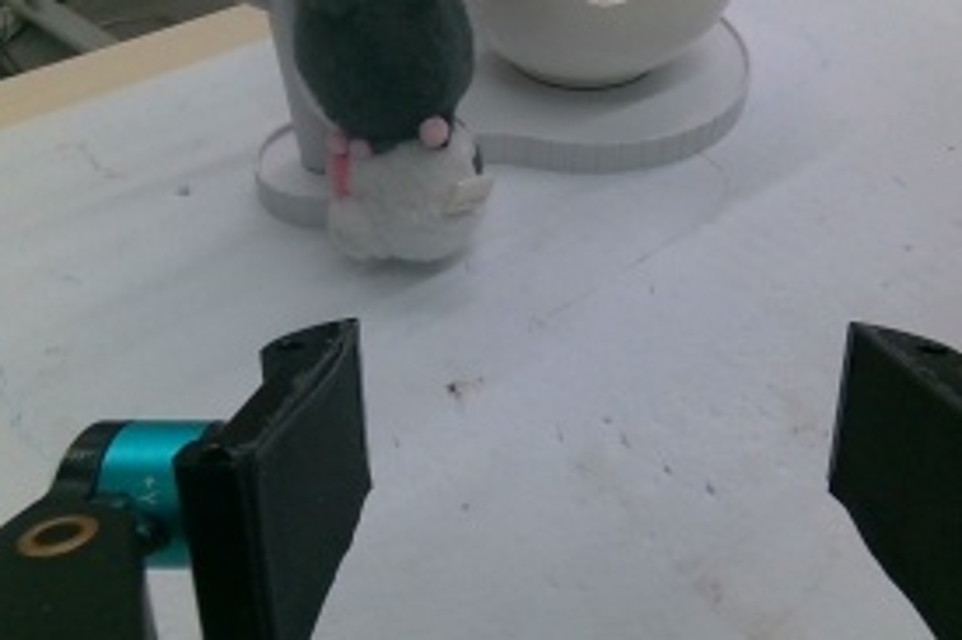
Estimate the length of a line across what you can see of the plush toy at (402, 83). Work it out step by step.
Physical span ≈ 5.2 cm
Edge pixels: (312, 96), (471, 74)
Apparent span = √((471 - 312)² + (96 - 74)²) = 161 px
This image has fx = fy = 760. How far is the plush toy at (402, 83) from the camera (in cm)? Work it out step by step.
Depth = focal length · physical span / apparent span = 760 · 5.2 / 161 = 24.5 cm
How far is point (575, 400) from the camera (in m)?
0.253
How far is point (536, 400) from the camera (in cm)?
25.2
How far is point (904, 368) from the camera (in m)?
0.092
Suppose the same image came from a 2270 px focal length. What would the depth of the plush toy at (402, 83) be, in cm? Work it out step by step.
Depth = focal length · physical span / apparent span = 2270 · 5.2 / 161 = 73.3 cm
